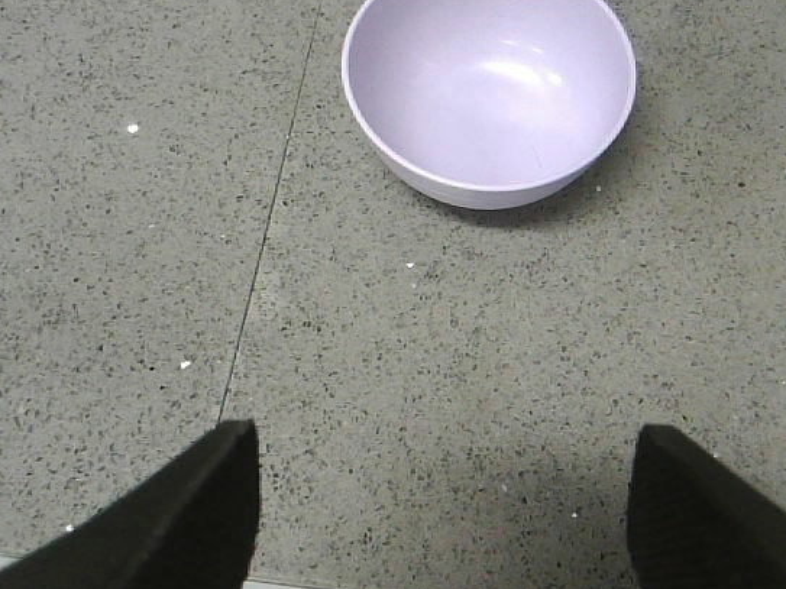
the bowl at (x=488, y=80) offset left or right = 2cm right
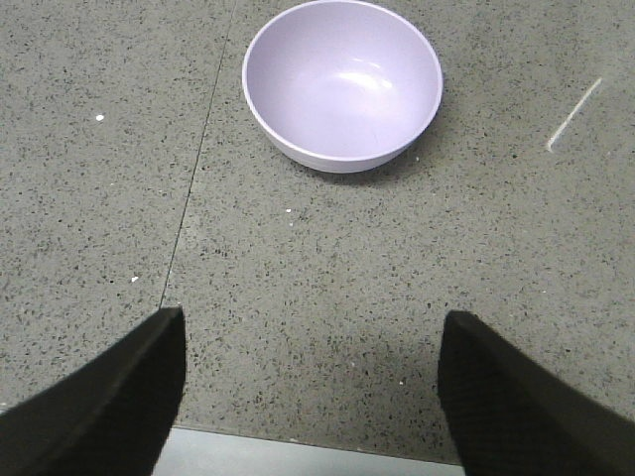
the bowl at (x=342, y=79) offset left or right = 2cm right
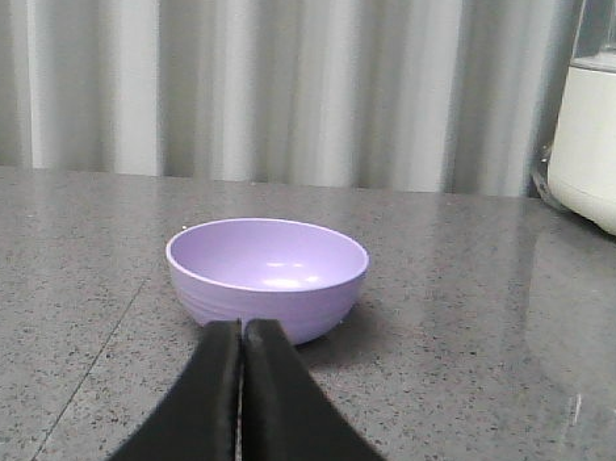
the lavender bowl at (x=293, y=272) offset left or right = 4cm right
